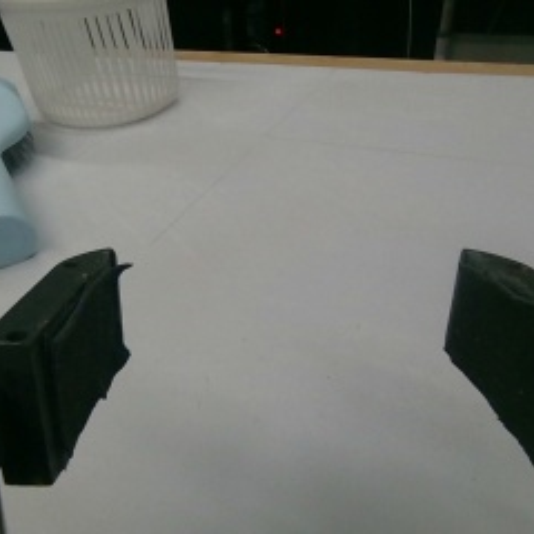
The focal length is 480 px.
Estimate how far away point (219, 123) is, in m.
0.363
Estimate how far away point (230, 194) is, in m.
0.278
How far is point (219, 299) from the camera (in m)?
0.209
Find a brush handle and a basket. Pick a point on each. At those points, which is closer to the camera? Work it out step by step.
Brush handle: at (3, 234), depth ~ 23.1 cm
Basket: at (94, 50), depth ~ 33.8 cm
Depths: 23.1 < 33.8
Answer: brush handle
